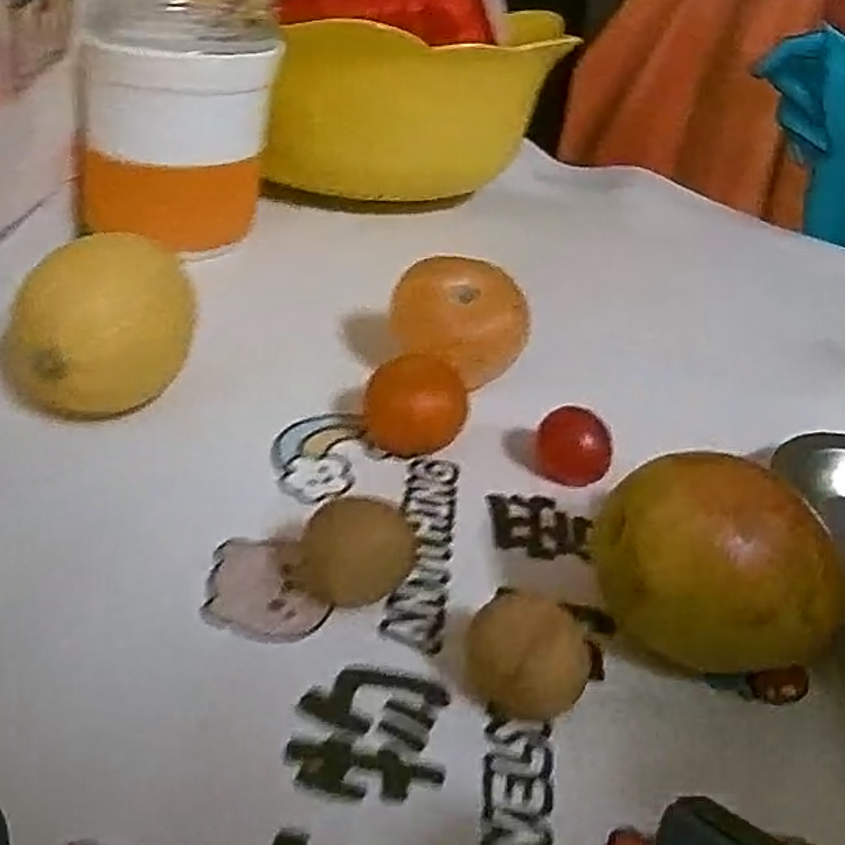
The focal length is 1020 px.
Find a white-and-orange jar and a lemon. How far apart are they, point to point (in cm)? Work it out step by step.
White-and-orange jar: pixel (177, 138), depth ~ 38.0 cm
Lemon: pixel (99, 323), depth ~ 27.9 cm
Difference in the image plane ~ 10.1 cm
Depth difference = 38.0 - 27.9 = 10.1 cm
Straight-line distance = sqrt(difference in the image plane**2 + depth difference**2) = sqrt(10.1**2 + 10.1**2) = 14.3 cm
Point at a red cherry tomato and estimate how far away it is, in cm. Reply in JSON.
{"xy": [573, 446], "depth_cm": 29.9}
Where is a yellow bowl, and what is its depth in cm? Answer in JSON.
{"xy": [406, 111], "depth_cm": 43.5}
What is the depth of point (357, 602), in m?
0.244
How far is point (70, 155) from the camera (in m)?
0.400
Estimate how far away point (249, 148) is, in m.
0.402
